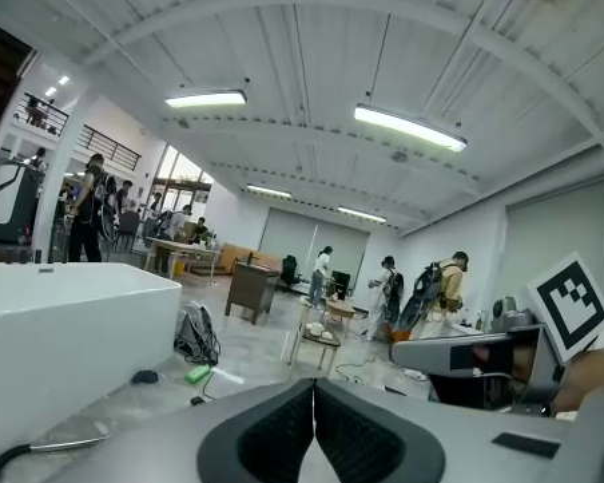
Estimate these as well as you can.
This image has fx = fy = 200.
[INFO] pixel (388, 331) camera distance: 3.18 m
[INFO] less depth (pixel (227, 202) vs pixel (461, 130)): pixel (461, 130)
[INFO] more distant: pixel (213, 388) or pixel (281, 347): pixel (281, 347)
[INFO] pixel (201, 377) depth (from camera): 1.12 m
